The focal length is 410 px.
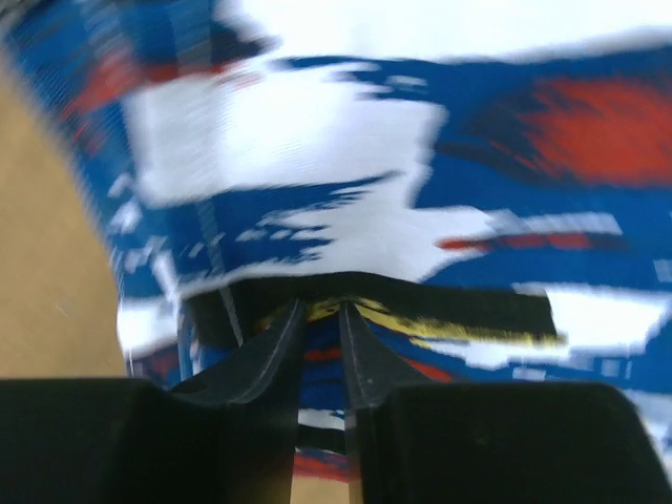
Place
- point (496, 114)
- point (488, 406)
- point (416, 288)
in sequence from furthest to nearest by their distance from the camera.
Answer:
1. point (416, 288)
2. point (496, 114)
3. point (488, 406)

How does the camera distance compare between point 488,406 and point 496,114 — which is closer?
point 488,406

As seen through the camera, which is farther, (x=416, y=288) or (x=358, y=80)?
(x=416, y=288)

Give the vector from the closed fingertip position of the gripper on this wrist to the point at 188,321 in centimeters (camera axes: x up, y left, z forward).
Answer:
(-0.6, 5.1, 0.6)

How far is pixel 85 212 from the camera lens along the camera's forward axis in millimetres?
160

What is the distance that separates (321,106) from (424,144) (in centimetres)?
3.2

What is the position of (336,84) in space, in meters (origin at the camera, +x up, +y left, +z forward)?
(0.050, 0.001, 0.119)

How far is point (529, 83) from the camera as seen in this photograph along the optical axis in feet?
0.364

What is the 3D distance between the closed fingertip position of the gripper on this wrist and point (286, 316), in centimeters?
2.6

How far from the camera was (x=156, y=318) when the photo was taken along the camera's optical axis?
6.23 inches

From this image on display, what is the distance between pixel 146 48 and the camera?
4.70 inches

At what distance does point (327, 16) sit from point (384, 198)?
0.054 meters

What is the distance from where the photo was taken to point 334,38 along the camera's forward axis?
114 millimetres

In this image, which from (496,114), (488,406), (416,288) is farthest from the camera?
(416,288)

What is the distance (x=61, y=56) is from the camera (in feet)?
0.409

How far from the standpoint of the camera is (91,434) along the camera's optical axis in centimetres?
3.2

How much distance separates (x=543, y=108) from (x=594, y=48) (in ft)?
0.059

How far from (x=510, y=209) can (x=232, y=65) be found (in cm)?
9.3

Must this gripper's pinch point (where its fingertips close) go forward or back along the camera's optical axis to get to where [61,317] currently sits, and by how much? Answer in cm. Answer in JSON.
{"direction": "forward", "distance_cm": 3.2}

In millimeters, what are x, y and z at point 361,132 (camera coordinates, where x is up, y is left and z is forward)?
(37, -7, 123)

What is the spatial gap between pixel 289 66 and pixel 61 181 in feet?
0.339

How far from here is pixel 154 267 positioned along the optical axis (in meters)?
0.148

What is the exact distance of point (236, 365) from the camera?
8.7 cm

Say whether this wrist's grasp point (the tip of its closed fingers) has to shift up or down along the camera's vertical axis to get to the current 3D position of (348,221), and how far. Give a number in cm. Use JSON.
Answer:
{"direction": "up", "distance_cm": 3.0}

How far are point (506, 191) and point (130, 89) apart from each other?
4.65 inches

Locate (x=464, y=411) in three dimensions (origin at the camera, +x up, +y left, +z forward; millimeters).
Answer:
(-12, -10, 32)
